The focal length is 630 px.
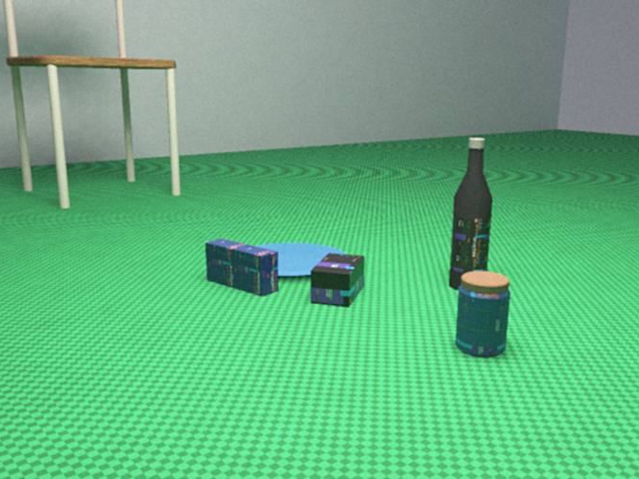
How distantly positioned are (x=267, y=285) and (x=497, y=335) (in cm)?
46.9

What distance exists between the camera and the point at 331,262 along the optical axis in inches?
47.94

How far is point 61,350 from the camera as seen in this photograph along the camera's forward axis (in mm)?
987

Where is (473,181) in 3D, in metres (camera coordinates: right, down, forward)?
(0.298, -0.113, 1.214)

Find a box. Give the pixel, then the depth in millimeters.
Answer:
[337,279], 1160 millimeters

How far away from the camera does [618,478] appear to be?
2.170 ft

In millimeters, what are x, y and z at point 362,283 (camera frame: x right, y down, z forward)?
(87, 89, 1270)

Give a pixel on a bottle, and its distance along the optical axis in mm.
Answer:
(471, 219), 1217 mm

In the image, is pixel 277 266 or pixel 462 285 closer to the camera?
pixel 462 285

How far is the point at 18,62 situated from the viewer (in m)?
2.080

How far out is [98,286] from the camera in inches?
50.47

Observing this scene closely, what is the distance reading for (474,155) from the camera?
120.9cm

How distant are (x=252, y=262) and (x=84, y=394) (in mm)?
444

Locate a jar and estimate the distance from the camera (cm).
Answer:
(482,314), 93.3 cm

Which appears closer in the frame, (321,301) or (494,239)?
(321,301)

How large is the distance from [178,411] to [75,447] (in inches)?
4.89

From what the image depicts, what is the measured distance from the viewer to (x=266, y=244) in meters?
1.550

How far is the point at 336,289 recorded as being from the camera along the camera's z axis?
1.165 metres

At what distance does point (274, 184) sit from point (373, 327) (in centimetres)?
149.9
